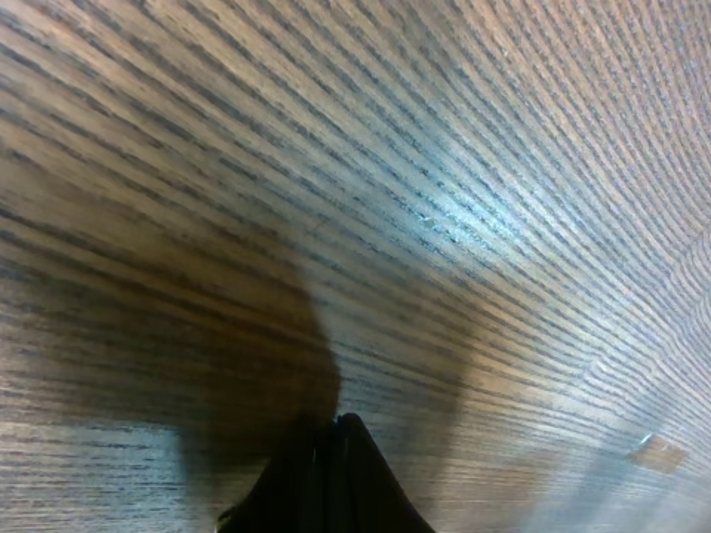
Tell me how far into the scene the spot at (403, 215) sits, measured from the camera. Answer in a sentence.
Measured from the camera, the spot at (403, 215) is 8.0 cm away.
Check if the spot at (655, 156) is closer to camera than the spot at (590, 49). Return a boolean.
False
Estimate the distance between the camera and the spot at (54, 327). Answer in a sentence.
Looking through the camera, the spot at (54, 327) is about 6.0 cm away.
Let me know the depth of the spot at (12, 339). Answer in a sentence.
By my estimate, the spot at (12, 339) is 5.8 cm from the camera.
Which of the spot at (596, 33) and the spot at (406, 391) is at the front, depth-wise? Answer in a sentence.
In the comparison between the spot at (596, 33) and the spot at (406, 391), the closer to the camera is the spot at (596, 33).
Determine the distance from the spot at (54, 327) to the spot at (590, 49). Answer in a sentence.
Going straight from the spot at (54, 327) to the spot at (590, 49) covers 9.3 cm.
Can you estimate how far the spot at (596, 33) is from the spot at (655, 156)? Reply in plain English.
Straight-line distance, the spot at (655, 156) to the spot at (596, 33): 4.0 cm.
